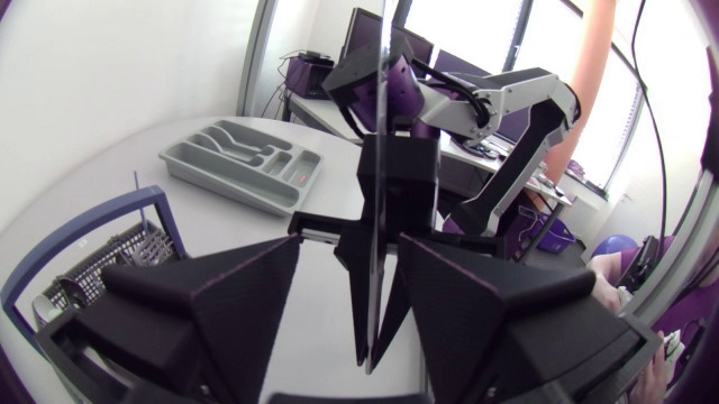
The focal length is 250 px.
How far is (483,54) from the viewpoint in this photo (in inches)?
77.90

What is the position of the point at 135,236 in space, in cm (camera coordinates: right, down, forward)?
(-27.2, 6.7, 23.4)

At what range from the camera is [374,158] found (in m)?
0.14

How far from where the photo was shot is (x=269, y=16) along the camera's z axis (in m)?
0.74

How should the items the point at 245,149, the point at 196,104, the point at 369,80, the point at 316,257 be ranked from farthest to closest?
the point at 196,104 → the point at 245,149 → the point at 316,257 → the point at 369,80

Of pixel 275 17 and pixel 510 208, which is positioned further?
pixel 510 208

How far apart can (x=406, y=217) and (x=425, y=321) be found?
92 mm

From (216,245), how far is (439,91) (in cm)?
41.2

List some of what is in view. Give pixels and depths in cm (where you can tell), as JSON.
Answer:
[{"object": "basket", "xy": [101, 264]}, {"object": "grey drawer organizer", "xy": [184, 166], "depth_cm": 46.3}, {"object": "knife", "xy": [376, 225]}]

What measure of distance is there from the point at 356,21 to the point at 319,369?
1.28 metres

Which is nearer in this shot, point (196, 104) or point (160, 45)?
point (160, 45)

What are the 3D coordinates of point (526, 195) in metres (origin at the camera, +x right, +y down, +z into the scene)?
(1.324, 0.094, 1.570)

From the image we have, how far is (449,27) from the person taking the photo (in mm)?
1914

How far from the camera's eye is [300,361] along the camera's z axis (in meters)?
0.27

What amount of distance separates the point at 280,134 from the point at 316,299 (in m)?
0.63

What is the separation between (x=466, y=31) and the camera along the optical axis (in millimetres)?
1906

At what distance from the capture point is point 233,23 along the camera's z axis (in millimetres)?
896

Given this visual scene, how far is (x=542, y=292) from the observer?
3.8 centimetres
